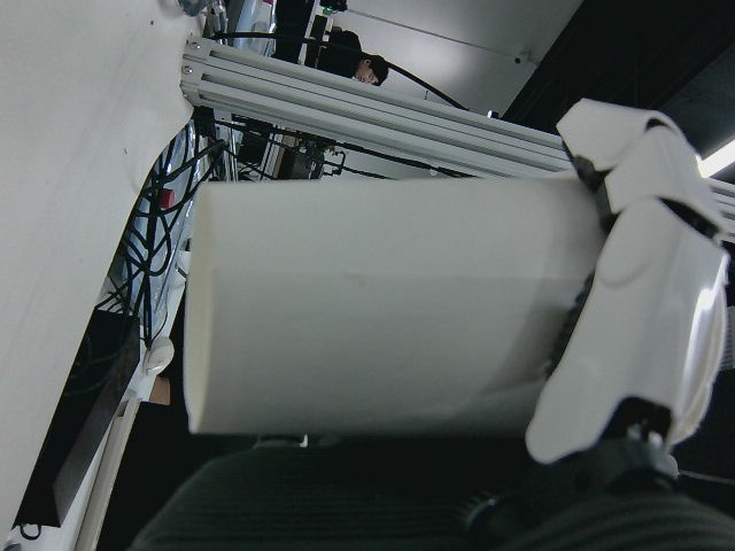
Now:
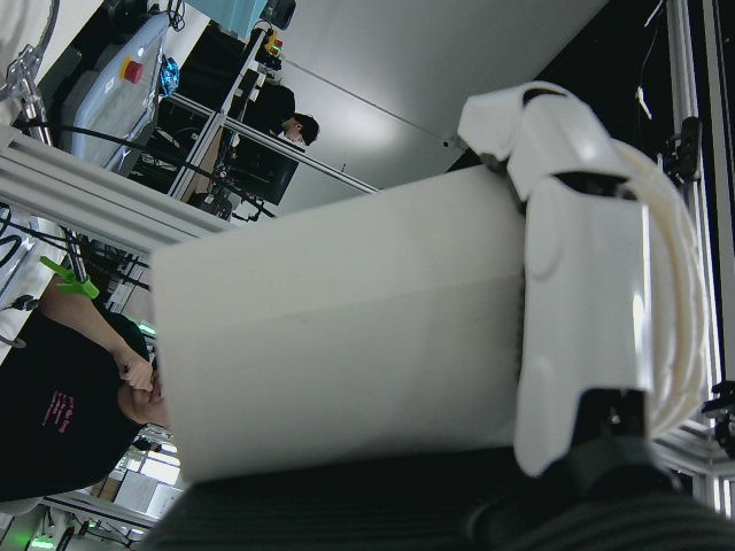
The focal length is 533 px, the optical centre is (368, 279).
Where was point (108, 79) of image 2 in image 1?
[252, 0]
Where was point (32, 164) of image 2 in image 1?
[232, 67]
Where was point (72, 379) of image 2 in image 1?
hidden
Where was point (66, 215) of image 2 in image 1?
[268, 107]
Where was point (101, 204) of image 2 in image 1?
[295, 93]
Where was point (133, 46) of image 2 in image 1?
out of view
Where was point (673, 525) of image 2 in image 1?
on the gripper
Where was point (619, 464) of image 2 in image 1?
on the gripper
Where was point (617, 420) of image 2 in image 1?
on the gripper
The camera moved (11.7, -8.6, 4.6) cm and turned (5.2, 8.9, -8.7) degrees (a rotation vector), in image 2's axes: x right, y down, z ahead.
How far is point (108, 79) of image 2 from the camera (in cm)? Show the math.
Same point in image 1: (252, 0)
Lens distortion: small
Corrected for the turn = (252, 0) rotated by (-5.2, -8.9, 8.7) degrees = (210, 29)
Parallax in x = 210 - 108 = 102 px
Pixels from centre = 210 - 368 = -158 px
Depth = (focal length * move right - pixels from centre * move ahead) / parallax = (533 * 11.7 - (-158) * 4.6) / 102 = (6236.1 - (-726.8)) / 102 = 6962.9 / 102 = 68.3 cm
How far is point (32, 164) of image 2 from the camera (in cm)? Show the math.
Same point in image 1: (232, 67)
Lens distortion: small
Corrected for the turn = (232, 67) rotated by (-5.2, -8.9, 8.7) degrees = (177, 88)
Parallax in x = 177 - 32 = 145 px
Pixels from centre = 177 - 368 = -191 px
Depth = (focal length * move right - pixels from centre * move ahead) / parallax = (533 * 11.7 - (-191) * 4.6) / 145 = (6236.1 - (-878.6)) / 145 = 7114.7 / 145 = 49.1 cm
